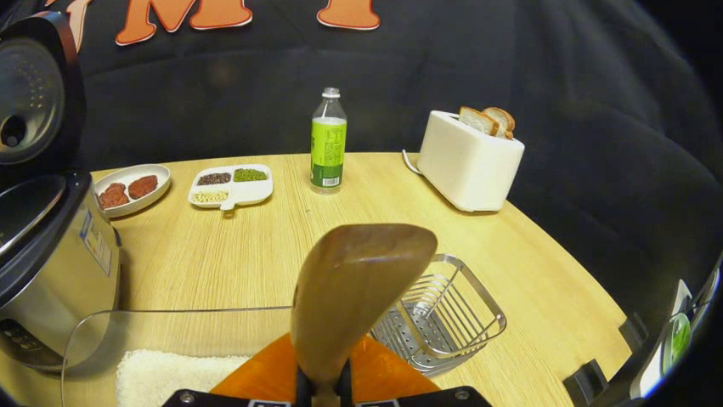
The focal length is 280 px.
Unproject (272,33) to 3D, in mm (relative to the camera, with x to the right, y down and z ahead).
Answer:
(-197, -475, 510)

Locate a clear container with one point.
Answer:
[91, 339]

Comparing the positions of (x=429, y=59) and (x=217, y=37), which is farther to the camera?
(x=429, y=59)

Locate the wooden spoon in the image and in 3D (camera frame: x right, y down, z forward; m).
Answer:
(358, 284), at (0.000, 0.024, 0.070)

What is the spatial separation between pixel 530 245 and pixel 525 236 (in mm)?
29

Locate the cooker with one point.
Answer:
(31, 262)

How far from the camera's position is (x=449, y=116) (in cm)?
51.5

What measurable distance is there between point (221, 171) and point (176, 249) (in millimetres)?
260

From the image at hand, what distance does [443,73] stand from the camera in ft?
2.35

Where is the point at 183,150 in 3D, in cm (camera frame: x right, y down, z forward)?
(-47.3, -16.7, 60.1)

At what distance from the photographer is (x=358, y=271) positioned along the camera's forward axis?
68 millimetres

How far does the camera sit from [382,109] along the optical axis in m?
0.75

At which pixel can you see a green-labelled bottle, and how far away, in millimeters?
(328, 142), 451 millimeters

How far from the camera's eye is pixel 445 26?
0.62m

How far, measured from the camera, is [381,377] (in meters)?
0.09

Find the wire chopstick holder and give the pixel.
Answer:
[448,313]

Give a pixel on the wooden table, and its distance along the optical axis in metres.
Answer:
(218, 254), 0.319 metres

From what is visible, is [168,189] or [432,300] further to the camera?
[168,189]

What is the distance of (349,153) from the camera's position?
720mm

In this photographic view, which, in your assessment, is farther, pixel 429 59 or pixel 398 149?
pixel 398 149

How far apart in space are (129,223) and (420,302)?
0.47 meters

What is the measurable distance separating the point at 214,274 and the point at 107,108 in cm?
64.5

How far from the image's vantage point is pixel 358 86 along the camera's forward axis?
682 millimetres
